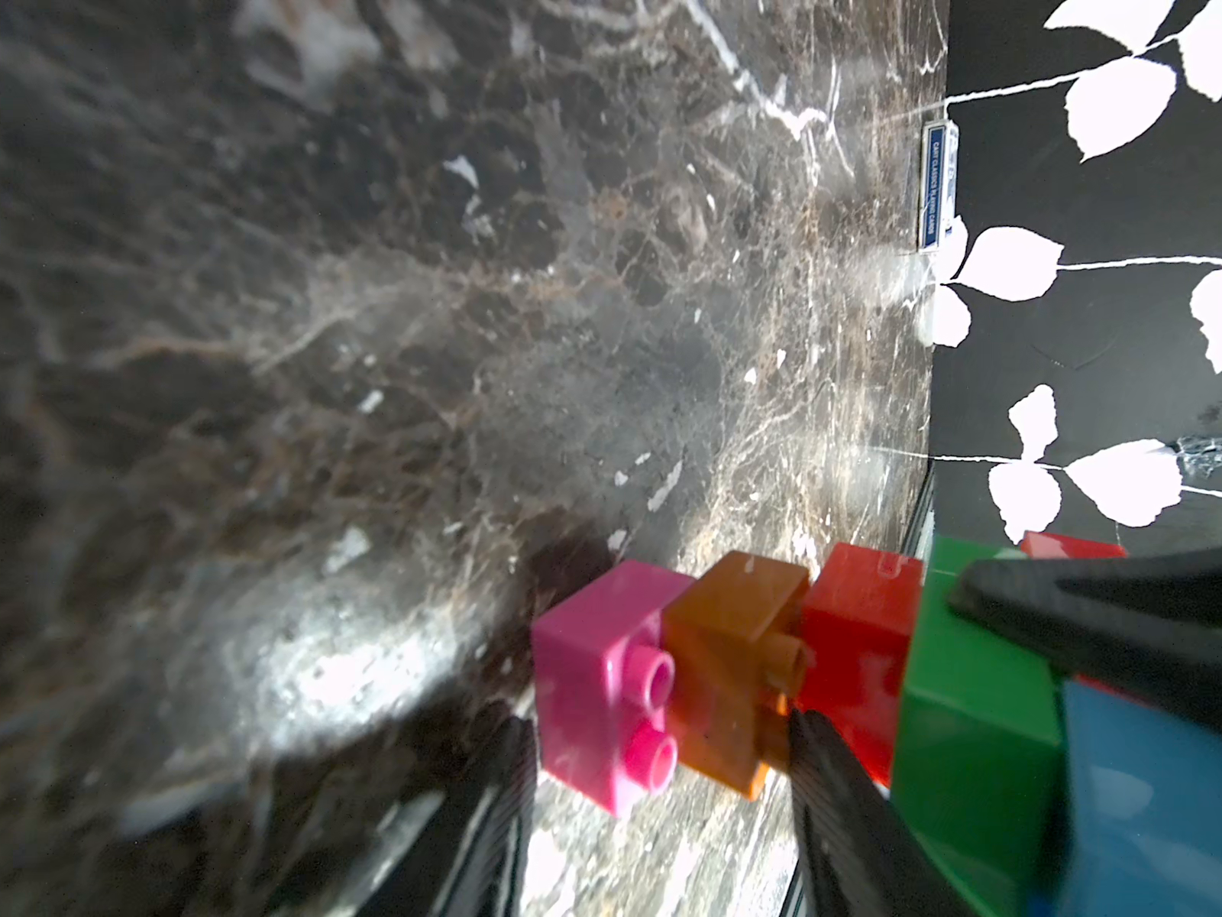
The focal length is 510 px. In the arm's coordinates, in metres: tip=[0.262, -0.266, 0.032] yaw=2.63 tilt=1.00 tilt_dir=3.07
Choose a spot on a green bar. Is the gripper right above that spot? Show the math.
Green bar: pixel (978, 746)
Spot straight below the gripper: (647, 735)
Offset right in the image: about 0.004 m
Offset up in the image: about 0.016 m, after correcting for the viewing angle (in raw pixels, the point is below the landing spot)
Image right, in the arm's axes = (cos(yaw), sin(yaw)) = (cos(2.63), sin(2.63)) = (-0.872, 0.490)
Image up, in the arm's axes = (-sin(yaw), cos(yaw)) = (-0.490, -0.872)
Move = offset right * image right + offset up * image up = 0.004 * (-0.872, 0.490) + 0.016 * (-0.490, -0.872) = (-0.011, -0.012) m
Target = tip + move = (0.262, -0.266) + (-0.011, -0.012) = (0.251, -0.278) m
Length of the move = sqrt((-0.011)^2 + (-0.012)^2) = 0.016 m
Lined up (within 0.02 m)? 0.016 < 0.02, so yes
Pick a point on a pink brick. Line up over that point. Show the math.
Pink brick: pixel (602, 663)
Spot straight below the gripper: (647, 735)
Offset right in the image: about -0.007 m
Offset up in the image: about 0.015 m
Image right, in the arm's axes = (cos(yaw), sin(yaw)) = (cos(2.63), sin(2.63)) = (-0.872, 0.490)
Image up, in the arm's axes = (-sin(yaw), cos(yaw)) = (-0.490, -0.872)
Move = offset right * image right + offset up * image up = -0.007 * (-0.872, 0.490) + 0.015 * (-0.490, -0.872) = (-0.001, -0.017) m
Target = tip + move = (0.262, -0.266) + (-0.001, -0.017) = (0.261, -0.283) m
Length of the move = sqrt((-0.001)^2 + (-0.017)^2) = 0.017 m
Already lined up (within 0.02 m)? 0.017 < 0.02, so yes
